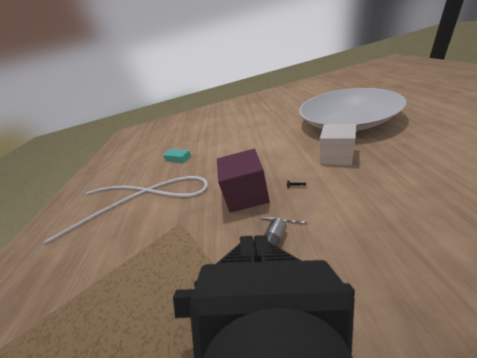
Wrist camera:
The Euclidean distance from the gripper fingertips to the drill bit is 87 mm.
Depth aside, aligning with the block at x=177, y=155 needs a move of 132 mm left and 61 mm up.
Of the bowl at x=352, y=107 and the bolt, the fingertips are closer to the bolt.
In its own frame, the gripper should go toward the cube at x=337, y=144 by 124 mm right and 80 mm up.
